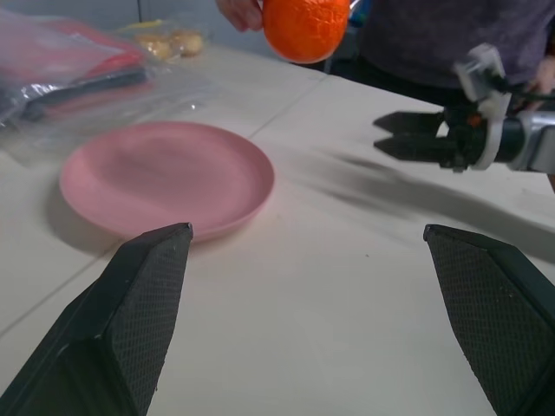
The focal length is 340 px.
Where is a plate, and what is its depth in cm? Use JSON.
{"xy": [141, 178], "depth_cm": 34.1}
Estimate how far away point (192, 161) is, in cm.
37.4
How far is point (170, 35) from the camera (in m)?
0.65
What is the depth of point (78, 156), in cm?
32.5
